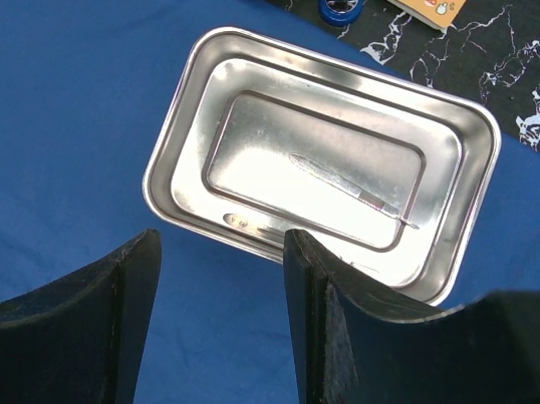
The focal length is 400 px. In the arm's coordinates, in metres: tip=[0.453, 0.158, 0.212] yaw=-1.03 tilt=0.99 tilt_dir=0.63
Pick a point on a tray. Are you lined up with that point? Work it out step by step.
Tray: at (283, 136)
Going straight down, the gripper lands at: (255, 234)
Offset right in the picture ≈ 0.024 m
Offset up in the picture ≈ 0.083 m
Picture right, in the arm's axes = (cos(yaw), sin(yaw)) = (cos(-1.03), sin(-1.03)) = (0.515, -0.857)
Picture up, in the arm's axes = (-sin(yaw), cos(yaw)) = (0.857, 0.515)
Move = offset right × picture right + offset up × picture up = 0.024 × (0.515, -0.857) + 0.083 × (0.857, 0.515) = (0.083, 0.022) m
Target = tip + move = (0.453, 0.158) + (0.083, 0.022) = (0.536, 0.180) m
Length of the move = √(0.083² + 0.022²) = 0.086 m
Lined up (within 0.02 m)? 0.086 ≥ 0.02, so no
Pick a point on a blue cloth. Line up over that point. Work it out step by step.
Blue cloth: at (55, 47)
Going straight down, the gripper lands at: (255, 234)
Offset right in the picture ≈ -0.184 m
Offset up in the picture ≈ 0.171 m
Picture right, in the arm's axes = (cos(yaw), sin(yaw)) = (cos(-1.03), sin(-1.03)) = (0.515, -0.857)
Picture up, in the arm's axes = (-sin(yaw), cos(yaw)) = (0.857, 0.515)
Move = offset right × picture right + offset up × picture up = -0.184 × (0.515, -0.857) + 0.171 × (0.857, 0.515) = (0.052, 0.246) m
Target = tip + move = (0.453, 0.158) + (0.052, 0.246) = (0.505, 0.404) m
Length of the move = √(0.052² + 0.246²) = 0.251 m
Lined up to begin with (within 0.02 m)? 0.251 ≥ 0.02, so no
